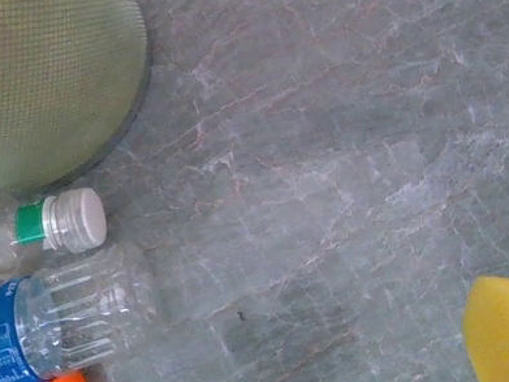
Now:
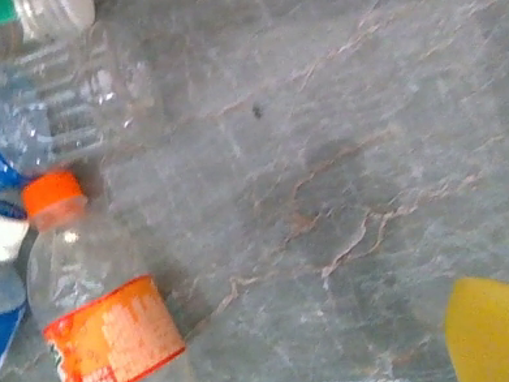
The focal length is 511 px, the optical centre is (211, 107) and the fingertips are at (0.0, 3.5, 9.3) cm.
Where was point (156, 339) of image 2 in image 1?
out of view
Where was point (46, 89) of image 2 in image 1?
[71, 305]
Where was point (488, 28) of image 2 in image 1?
[420, 247]
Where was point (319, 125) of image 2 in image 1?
[293, 328]
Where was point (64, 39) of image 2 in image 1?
[86, 260]
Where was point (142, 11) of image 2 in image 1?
[145, 224]
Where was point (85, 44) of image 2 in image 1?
[105, 267]
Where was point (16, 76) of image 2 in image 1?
[45, 292]
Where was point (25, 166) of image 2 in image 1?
[45, 371]
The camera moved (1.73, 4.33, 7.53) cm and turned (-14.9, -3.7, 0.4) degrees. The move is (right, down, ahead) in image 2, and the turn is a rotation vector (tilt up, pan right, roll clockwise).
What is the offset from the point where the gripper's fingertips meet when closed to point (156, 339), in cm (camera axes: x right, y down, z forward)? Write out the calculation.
Match in image 1: out of view, so can't triangulate
Depth by eye ~ 23.5 cm
Right of the camera = (x - centre x) * depth / focal length = (156 - 211) * 23.5 / 511 = -2.5 cm
Down from the camera = (y - centre y) * depth / focal length = (339 - 107) * 23.5 / 511 = 10.7 cm
From the fingertips = (right, down, depth) - fingertips = (-2.5, 10.7, 23.5) - (0.0, 3.5, 9.3) = (-2.5, 7.2, 14.2) cm
Is that point where the fingertips would close? no
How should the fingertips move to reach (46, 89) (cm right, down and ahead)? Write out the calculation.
Match in image 1: (71, 305)
Lens distortion: small
With the camera's turn undone = (71, 305) rotated by (14.9, 3.7, -0.4) degrees = (114, 162)
Parallax in y = 162 - 89 = 73 px
Pixels from centre = 162 - 107 = 55 px
Depth = (focal length * move down - pixels from centre * move ahead) / parallax = (511 * 4.33 - 55 * 7.53) / 73 = (2212.63 - 414.15) / 73 = 1798.48 / 73 = 24.6 cm
Right of the camera = (x - centre x) * depth / focal length = (46 - 211) * 24.6 / 511 = -7.9 cm
Down from the camera = (y - centre y) * depth / focal length = (89 - 107) * 24.6 / 511 = -0.9 cm
From the fingertips = (right, down, depth) - fingertips = (-7.9, -0.9, 24.6) - (0.0, 3.5, 9.3) = (-7.9, -4.4, 15.3) cm
Is that point where the fingertips would close? no
